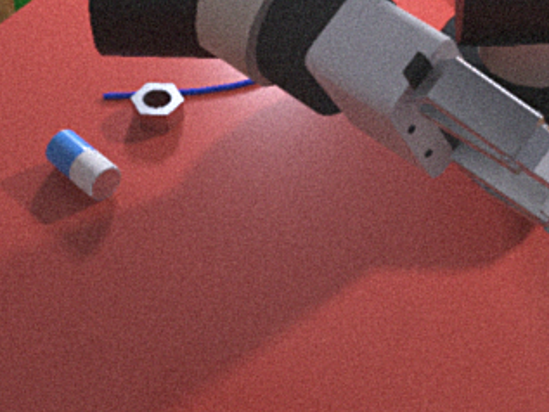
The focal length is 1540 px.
Between the point at 317,103 and the point at 433,45, what's the distance, in meters?
Answer:
around 0.083 m
Which one is closer to the lens, the point at 317,103 or the nut @ 158,99, in this image?
Answer:
the point at 317,103
What depth would a depth sensor at the camera report for the point at 433,45, in meters?
Answer:
around 0.732 m
How far is the battery @ 83,165 from where the picture was taken, in meters?
Answer:
around 1.022 m
